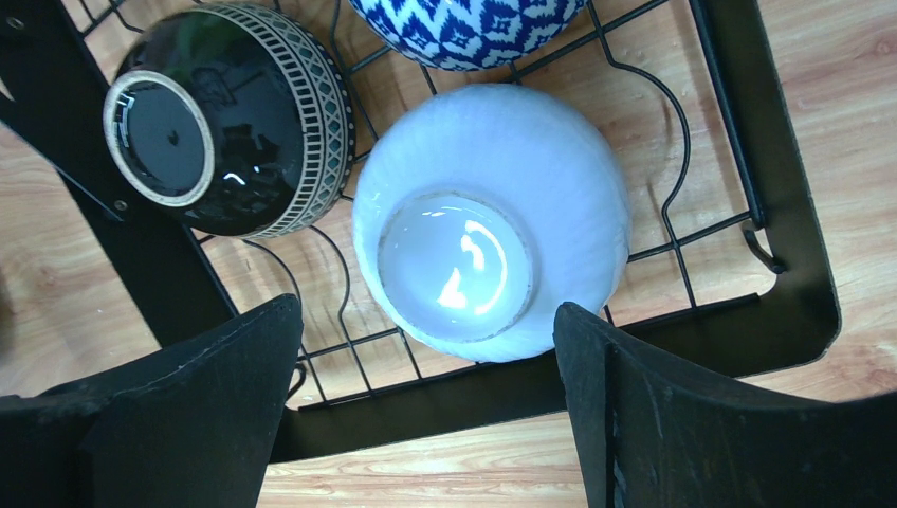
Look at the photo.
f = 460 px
1. Euclidean distance, fingertips → the white bowl located at [490, 212]? Tell me briefly.
Roughly 3.7 centimeters.
